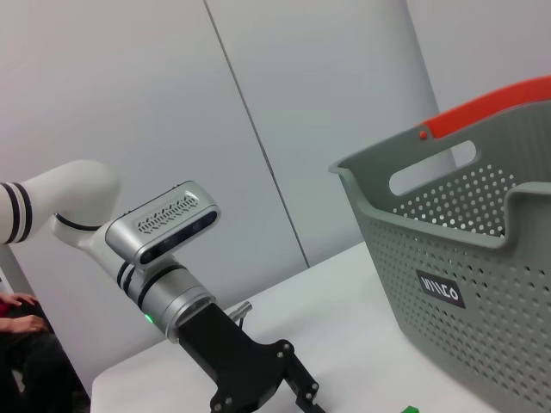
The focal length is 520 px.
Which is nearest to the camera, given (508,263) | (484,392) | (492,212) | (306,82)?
(508,263)

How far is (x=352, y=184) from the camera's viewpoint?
47.0 cm

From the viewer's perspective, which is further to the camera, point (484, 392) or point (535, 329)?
point (484, 392)

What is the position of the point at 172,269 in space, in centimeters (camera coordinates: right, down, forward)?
(-10.4, 5.9, 50.1)

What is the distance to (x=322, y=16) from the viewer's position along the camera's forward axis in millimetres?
836

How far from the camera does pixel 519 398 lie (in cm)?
36.2

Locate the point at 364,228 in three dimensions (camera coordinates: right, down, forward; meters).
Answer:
(0.081, 0.020, 0.501)

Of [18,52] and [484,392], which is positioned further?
[18,52]

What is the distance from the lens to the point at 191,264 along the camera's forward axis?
0.831 metres

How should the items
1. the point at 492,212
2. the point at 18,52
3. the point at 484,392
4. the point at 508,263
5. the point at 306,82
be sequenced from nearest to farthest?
the point at 508,263
the point at 484,392
the point at 492,212
the point at 18,52
the point at 306,82

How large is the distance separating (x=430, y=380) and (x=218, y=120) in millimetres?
507

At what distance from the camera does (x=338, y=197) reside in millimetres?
886

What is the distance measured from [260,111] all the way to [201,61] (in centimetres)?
11.7

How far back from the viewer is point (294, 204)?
866 mm

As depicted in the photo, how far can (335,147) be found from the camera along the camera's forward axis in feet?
2.863

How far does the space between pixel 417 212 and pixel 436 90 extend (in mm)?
351

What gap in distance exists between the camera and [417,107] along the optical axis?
35.45 inches

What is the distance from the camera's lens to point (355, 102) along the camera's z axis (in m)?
0.871

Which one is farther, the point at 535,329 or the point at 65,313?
the point at 65,313

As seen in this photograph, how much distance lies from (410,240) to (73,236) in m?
0.349

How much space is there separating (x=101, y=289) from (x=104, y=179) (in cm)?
29.3

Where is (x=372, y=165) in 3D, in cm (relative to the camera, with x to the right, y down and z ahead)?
(9.9, -4.6, 56.6)

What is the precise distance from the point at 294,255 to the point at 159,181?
0.829ft
